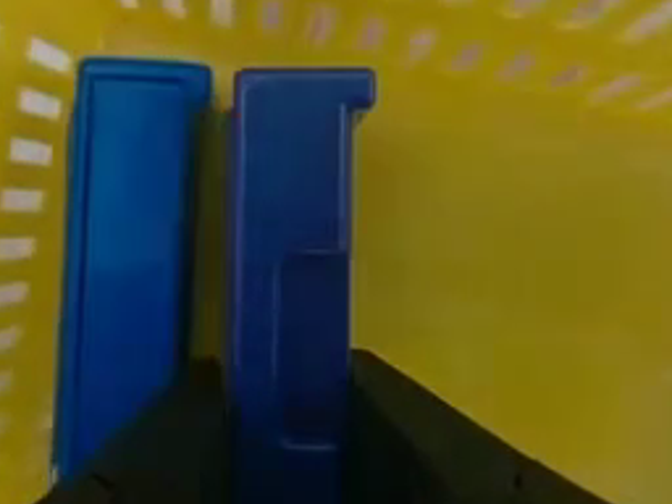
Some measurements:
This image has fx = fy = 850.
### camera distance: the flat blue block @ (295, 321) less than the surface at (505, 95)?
yep

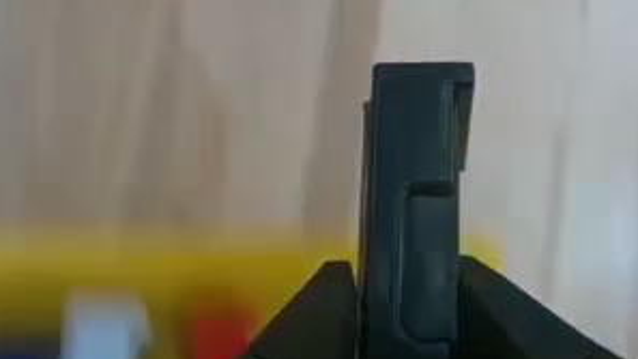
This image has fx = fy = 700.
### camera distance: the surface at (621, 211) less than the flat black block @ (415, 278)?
nope

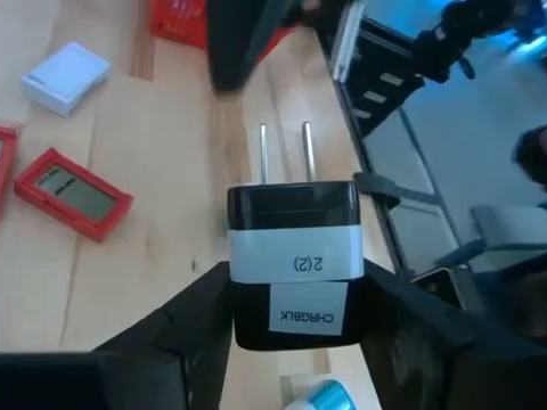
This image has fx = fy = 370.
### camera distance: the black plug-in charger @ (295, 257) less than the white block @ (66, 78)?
yep

